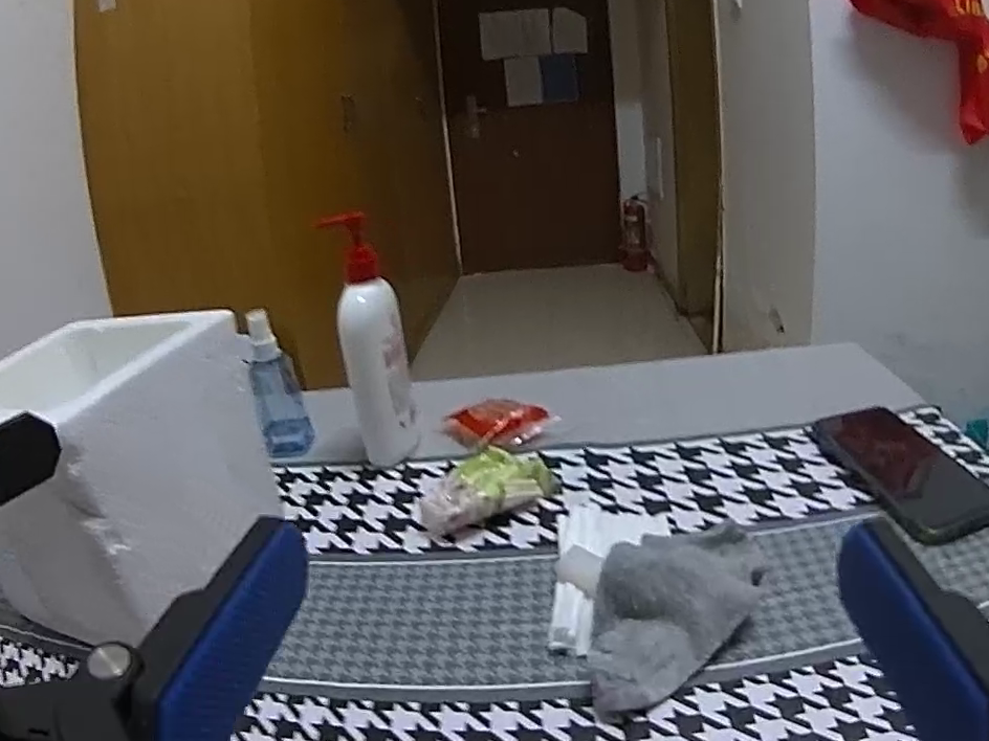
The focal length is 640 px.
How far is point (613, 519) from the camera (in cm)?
39.9
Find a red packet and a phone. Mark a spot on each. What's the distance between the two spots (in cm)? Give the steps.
Red packet: pixel (501, 419), depth ≈ 51.4 cm
Phone: pixel (905, 471), depth ≈ 40.5 cm
Offset across the image ≈ 29.4 cm
Depth offset = 51.4 - 40.5 = 10.9 cm
Straight-line distance = √(offset across the image² + depth offset²) = √(29.4² + 10.9²) = 31.4 cm
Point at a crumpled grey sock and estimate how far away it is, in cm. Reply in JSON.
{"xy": [672, 613], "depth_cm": 29.8}
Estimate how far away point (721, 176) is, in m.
2.148
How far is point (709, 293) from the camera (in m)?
2.993
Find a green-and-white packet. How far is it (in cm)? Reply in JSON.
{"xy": [486, 485], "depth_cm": 41.7}
